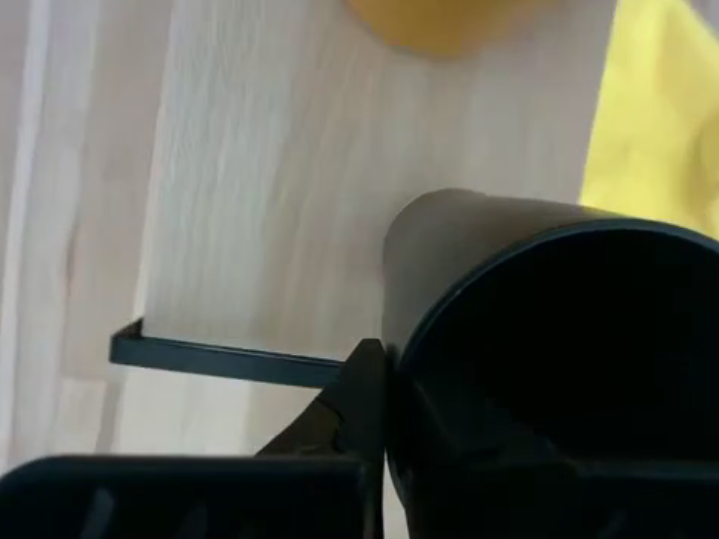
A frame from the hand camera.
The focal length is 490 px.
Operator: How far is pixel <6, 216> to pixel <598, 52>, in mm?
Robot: Around 385 mm, point to point.
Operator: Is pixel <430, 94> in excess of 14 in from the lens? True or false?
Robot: False.
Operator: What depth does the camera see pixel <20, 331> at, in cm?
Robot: Roughly 35.1 cm.
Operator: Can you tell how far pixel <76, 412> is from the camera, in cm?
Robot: Close to 36.2 cm.
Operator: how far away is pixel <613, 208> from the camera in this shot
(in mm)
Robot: 396 mm.
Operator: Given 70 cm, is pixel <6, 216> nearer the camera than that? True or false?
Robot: True.
